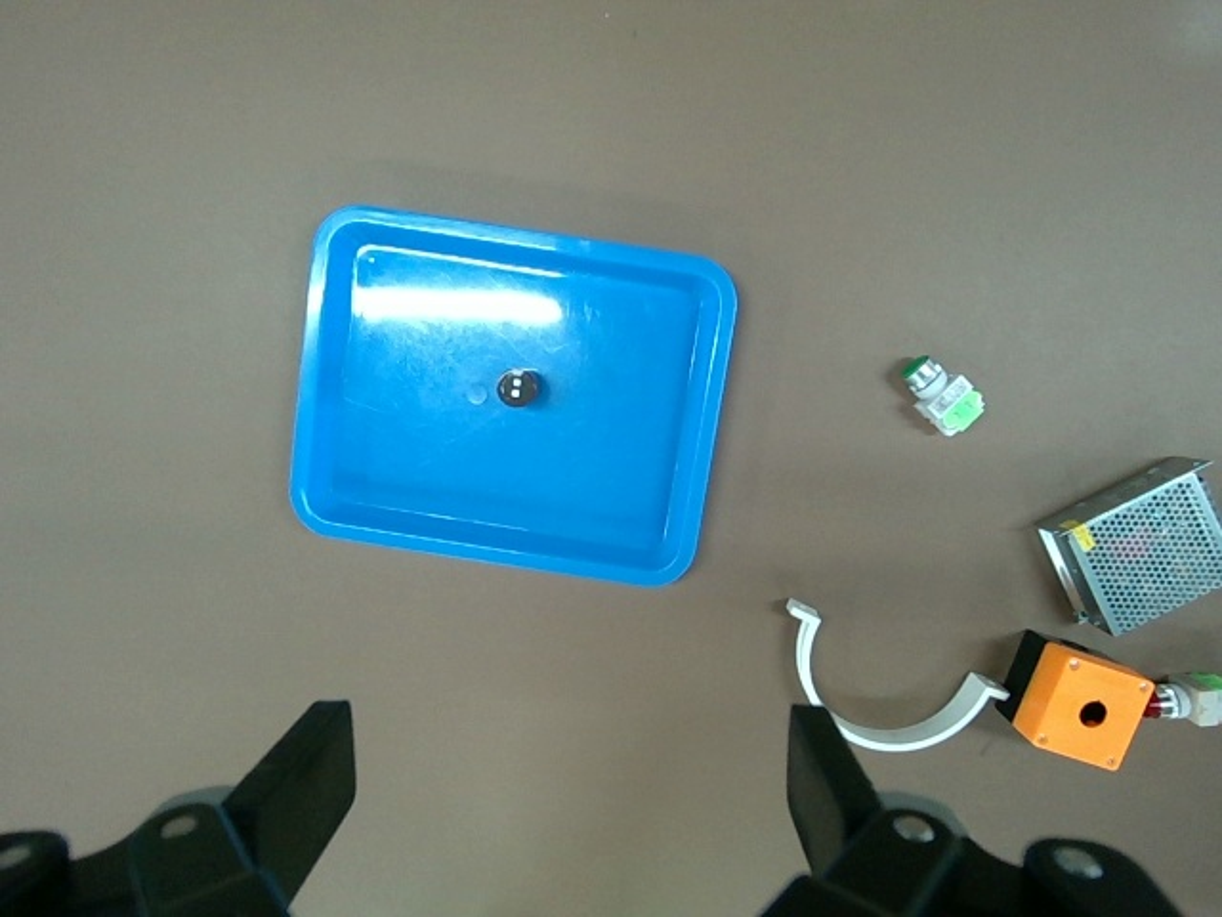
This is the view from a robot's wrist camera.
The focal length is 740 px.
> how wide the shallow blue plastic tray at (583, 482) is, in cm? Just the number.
33.0
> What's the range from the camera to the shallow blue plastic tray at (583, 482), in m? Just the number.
0.619
